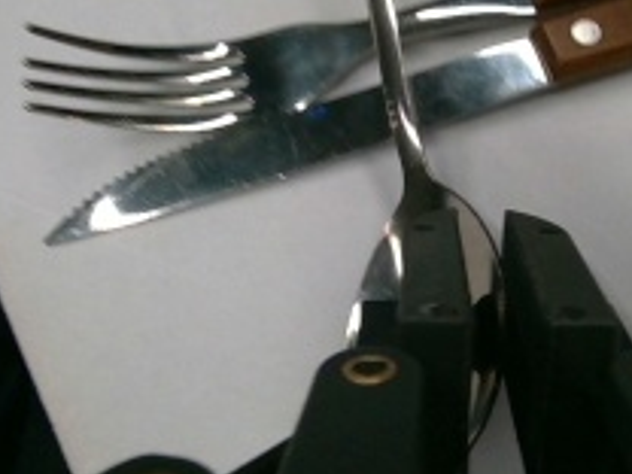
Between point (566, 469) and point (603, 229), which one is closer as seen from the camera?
point (566, 469)

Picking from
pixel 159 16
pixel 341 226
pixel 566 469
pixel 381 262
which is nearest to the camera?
pixel 566 469

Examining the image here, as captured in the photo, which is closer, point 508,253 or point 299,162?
point 508,253

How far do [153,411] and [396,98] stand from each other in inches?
2.90

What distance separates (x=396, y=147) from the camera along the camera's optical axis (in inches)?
5.23

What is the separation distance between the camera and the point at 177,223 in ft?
0.450

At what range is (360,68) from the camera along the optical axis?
14.3cm

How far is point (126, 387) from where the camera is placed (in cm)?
12.5

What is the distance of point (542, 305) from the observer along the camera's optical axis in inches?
2.87

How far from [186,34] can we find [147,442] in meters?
0.091

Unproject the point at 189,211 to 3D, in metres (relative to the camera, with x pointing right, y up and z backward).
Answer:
(-0.025, 0.005, -0.138)

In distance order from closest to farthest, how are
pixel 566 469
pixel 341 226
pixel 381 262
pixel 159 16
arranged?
pixel 566 469
pixel 381 262
pixel 341 226
pixel 159 16

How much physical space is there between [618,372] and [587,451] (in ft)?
0.038

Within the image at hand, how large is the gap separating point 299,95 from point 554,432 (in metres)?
0.090

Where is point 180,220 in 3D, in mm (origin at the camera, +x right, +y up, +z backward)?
(-26, 3, -137)

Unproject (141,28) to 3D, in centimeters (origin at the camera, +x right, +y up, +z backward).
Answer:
(-4.1, 4.9, -16.2)

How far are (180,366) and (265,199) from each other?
1.40 inches

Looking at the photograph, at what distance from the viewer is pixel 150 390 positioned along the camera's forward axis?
0.407 ft

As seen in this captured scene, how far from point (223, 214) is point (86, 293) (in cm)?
3.0

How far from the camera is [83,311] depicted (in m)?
0.133

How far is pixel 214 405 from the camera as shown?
120mm

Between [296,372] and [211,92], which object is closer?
[296,372]

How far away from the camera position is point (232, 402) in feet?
0.392
